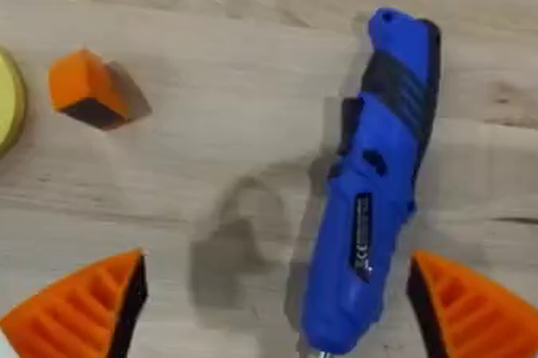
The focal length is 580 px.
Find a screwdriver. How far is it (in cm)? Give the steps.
Position in the image: (371, 190)
Edges: (336, 356), (408, 16)
Span in pixels = sqrt((408 - 336)^2 + (356 - 16)^2) = 348 px
Actual span ≈ 20.0 cm
Distance from the camera = focal length * actual span / span in pixels = 580 * 20.0 / 348 = 33.3 cm
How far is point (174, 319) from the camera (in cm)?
37.8
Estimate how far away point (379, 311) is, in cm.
34.5
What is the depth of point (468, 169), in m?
0.374
